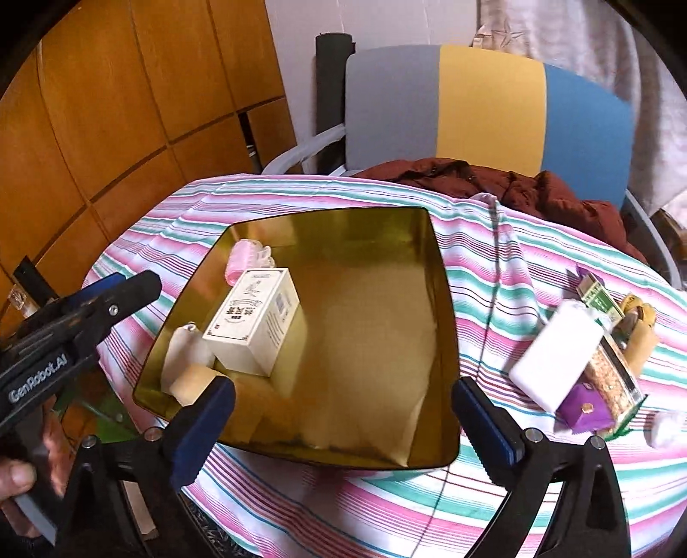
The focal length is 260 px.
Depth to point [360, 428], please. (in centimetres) 19.8 centimetres.
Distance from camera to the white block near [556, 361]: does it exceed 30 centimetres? No.
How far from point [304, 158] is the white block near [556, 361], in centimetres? 85.6 centimetres.
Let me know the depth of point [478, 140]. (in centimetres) 67.5 centimetres.
